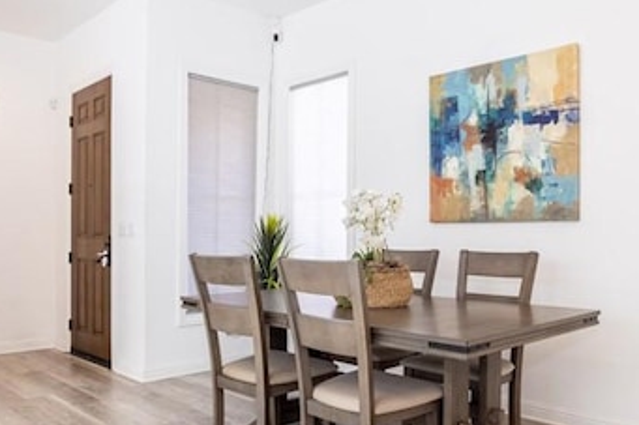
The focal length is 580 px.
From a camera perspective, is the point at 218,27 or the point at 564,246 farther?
the point at 218,27

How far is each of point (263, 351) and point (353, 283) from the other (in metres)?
0.69

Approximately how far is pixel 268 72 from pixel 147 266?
198 centimetres

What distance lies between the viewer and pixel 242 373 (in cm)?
262

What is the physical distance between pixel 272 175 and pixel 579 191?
264cm

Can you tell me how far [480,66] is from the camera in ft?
11.7

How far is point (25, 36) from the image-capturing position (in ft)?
17.9

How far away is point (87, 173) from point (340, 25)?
251 centimetres

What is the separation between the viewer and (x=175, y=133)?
4.46 m

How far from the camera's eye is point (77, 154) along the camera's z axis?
5.31 m

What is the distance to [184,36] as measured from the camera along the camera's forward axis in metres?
4.53

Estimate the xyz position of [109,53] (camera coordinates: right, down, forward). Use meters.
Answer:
(-1.70, -1.28, 4.81)

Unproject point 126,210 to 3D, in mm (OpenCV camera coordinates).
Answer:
(-1490, -8, 4513)

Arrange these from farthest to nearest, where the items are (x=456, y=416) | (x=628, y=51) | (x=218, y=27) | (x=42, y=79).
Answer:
(x=42, y=79) > (x=218, y=27) > (x=628, y=51) > (x=456, y=416)

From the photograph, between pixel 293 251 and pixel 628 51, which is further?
pixel 293 251

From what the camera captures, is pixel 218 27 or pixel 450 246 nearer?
pixel 450 246

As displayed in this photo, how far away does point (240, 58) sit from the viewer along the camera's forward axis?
489cm

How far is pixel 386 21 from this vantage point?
4.21 m

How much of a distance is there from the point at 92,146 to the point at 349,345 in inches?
148

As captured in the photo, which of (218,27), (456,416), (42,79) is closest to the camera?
(456,416)

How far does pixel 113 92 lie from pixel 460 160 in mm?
2814

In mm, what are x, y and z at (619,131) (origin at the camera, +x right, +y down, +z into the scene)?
(1541, -409, 3024)

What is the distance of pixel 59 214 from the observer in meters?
5.57
